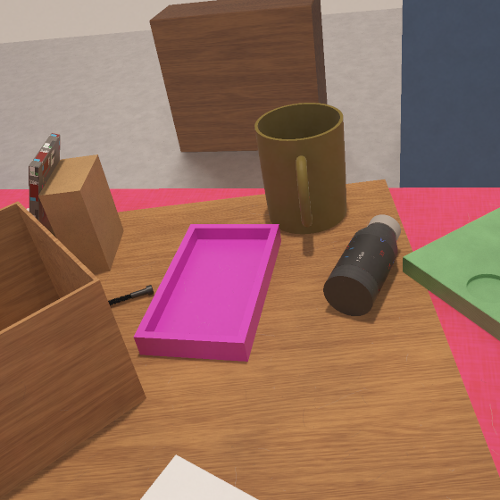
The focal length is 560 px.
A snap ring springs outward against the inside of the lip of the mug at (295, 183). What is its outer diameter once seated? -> 80 millimeters
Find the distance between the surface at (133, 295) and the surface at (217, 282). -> 79 millimeters
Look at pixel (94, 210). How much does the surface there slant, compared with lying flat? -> 90°
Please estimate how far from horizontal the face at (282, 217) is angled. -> 88°
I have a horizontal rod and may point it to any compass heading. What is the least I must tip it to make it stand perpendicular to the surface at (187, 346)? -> 0°
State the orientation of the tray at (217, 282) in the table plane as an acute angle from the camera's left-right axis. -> 78°
